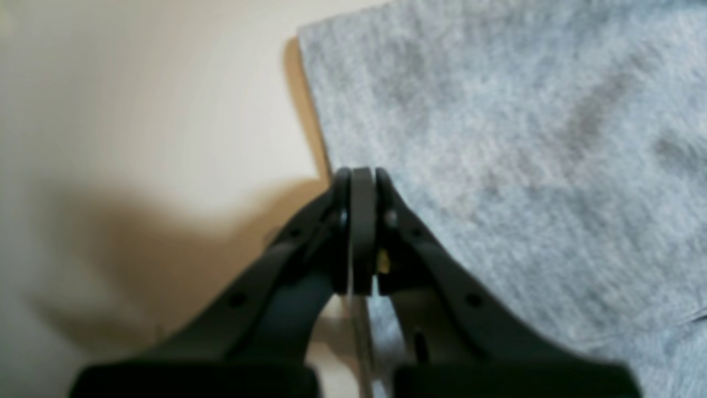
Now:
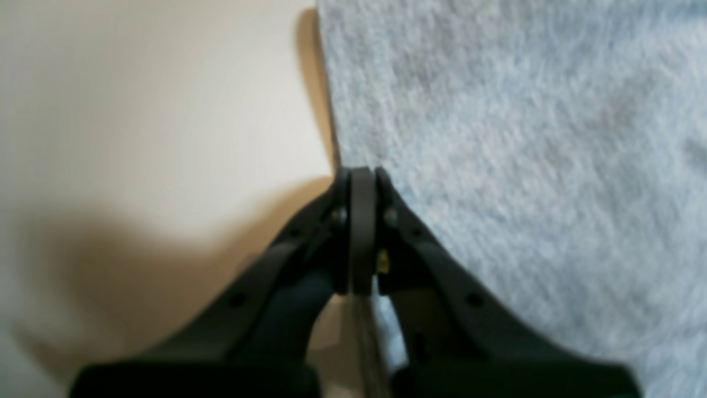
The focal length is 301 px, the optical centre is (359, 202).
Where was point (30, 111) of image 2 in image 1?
[56, 114]
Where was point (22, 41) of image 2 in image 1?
[45, 53]
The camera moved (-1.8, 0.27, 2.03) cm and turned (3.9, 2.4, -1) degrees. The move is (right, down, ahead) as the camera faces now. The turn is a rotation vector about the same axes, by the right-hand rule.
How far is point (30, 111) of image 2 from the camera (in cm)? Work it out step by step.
Match in image 1: (56, 114)
Lens distortion: too large to triangulate
Depth by eye ~ 14.5 cm
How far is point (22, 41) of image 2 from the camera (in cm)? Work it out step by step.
Match in image 1: (45, 53)
Lens distortion: too large to triangulate
Depth by eye ~ 14.1 cm
